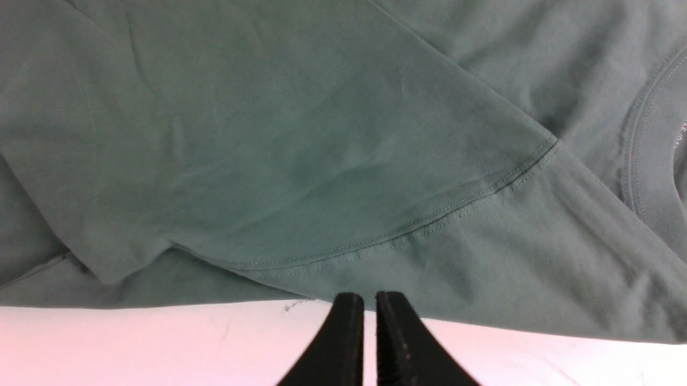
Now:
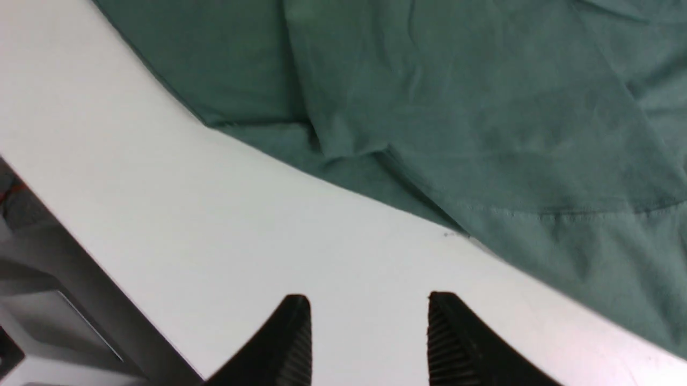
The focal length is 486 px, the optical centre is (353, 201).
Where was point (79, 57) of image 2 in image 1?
out of view
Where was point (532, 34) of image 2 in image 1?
[295, 25]
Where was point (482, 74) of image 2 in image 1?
[256, 99]
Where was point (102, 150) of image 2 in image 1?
out of view
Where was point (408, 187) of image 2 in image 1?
[226, 273]
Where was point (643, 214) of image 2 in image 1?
[506, 190]
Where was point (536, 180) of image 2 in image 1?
[370, 201]
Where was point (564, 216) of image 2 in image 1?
[417, 233]
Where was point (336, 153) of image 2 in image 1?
[116, 275]
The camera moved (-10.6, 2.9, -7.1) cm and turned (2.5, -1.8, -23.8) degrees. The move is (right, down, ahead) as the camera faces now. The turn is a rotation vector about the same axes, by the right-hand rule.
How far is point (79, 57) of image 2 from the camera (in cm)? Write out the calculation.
Same point in image 1: out of view, so can't triangulate
Depth ≈ 33.9 cm
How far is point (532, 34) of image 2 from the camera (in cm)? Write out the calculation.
Same point in image 1: (295, 25)
Lens distortion: small
Without the rotation = (295, 25) rotated by (-2.5, 1.8, 23.8) degrees = (381, 43)
Parallax in x = 381 - 532 = -151 px
Pixels from centre = 381 - 353 = 28 px
Depth = (focal length × move right - pixels from centre × move ahead) / parallax = (486 × (-10.6) - 28 × (-7.1)) / (-151) = (-5151.6 - (-198.8)) / (-151) = -4952.8 / (-151) = 32.8 cm
